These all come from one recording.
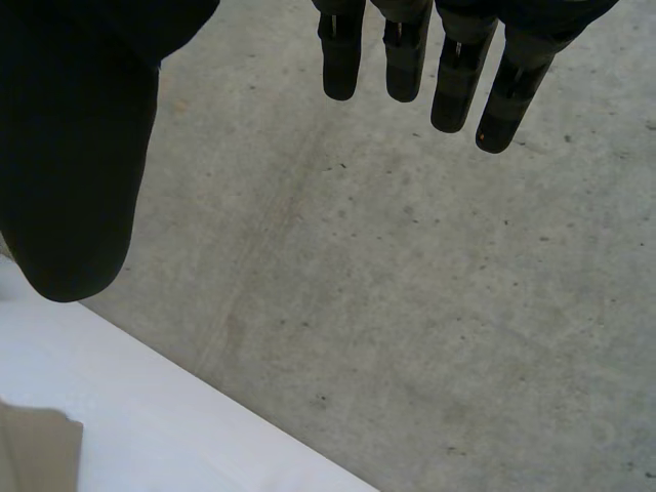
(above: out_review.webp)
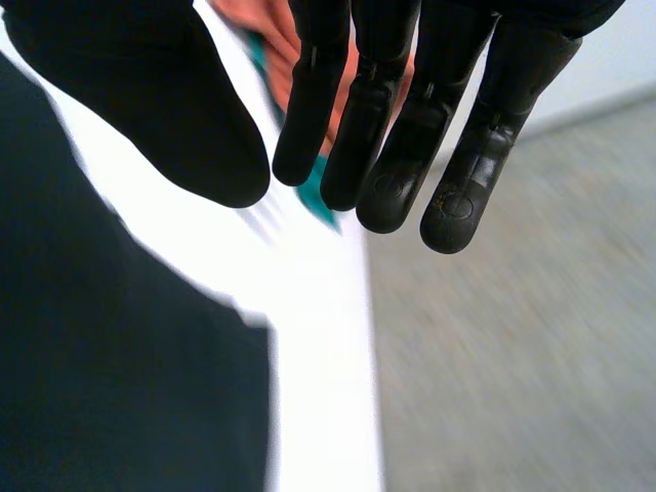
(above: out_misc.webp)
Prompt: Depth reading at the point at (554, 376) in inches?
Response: Estimated at 21.1 inches.

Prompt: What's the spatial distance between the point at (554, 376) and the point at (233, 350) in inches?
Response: Estimated: 17.7 inches.

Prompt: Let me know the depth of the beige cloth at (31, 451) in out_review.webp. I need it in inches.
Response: Around 14.9 inches.

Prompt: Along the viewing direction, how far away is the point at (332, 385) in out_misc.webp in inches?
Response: It's roughly 18.5 inches from the lens.

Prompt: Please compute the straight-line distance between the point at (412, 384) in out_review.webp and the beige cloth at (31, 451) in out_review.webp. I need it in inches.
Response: That's roughly 18.5 inches.

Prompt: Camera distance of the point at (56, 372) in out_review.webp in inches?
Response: The point at (56, 372) in out_review.webp sits about 20.1 inches away.

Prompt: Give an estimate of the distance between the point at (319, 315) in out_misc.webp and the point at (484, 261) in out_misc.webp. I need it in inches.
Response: About 13.5 inches apart.

